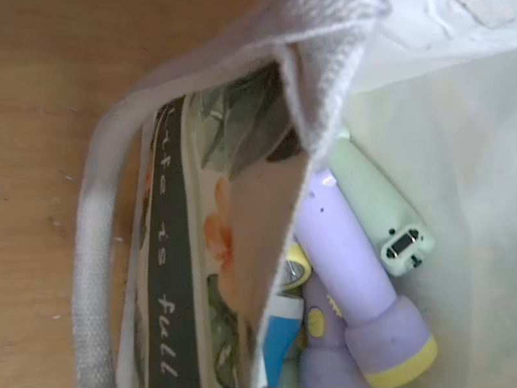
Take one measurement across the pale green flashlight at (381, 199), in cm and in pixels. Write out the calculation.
Physical size ~ 2.9 cm
Edge pixels: (355, 215), (399, 190)
Apparent size = sqrt((399 - 355)**2 + (215 - 190)**2) = 51 px
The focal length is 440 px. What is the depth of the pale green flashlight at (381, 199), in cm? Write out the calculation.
Depth = focal length * physical size / apparent size = 440 * 2.9 / 51 = 25.0 cm
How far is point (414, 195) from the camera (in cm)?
25.8
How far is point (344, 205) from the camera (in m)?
0.249
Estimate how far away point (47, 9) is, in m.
0.331
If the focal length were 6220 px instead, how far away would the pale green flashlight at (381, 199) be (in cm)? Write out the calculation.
Depth = focal length * physical size / apparent size = 6220 * 2.9 / 51 = 353.7 cm
